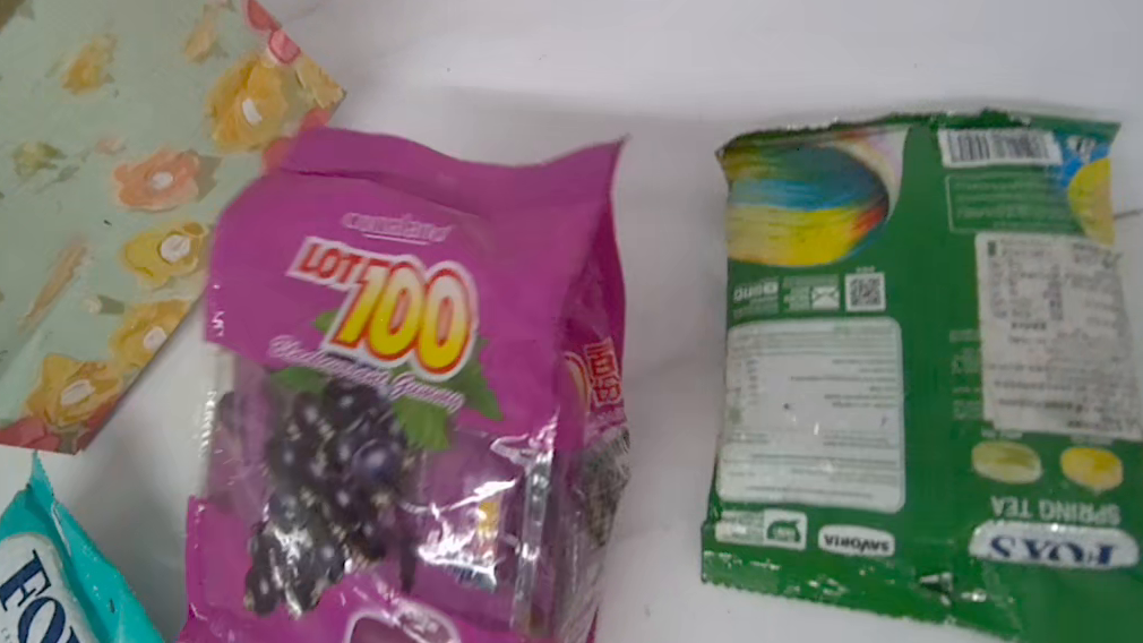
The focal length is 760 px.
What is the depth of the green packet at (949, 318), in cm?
23.9
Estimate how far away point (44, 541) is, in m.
0.313
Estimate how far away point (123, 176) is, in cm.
29.3
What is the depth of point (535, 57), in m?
0.367
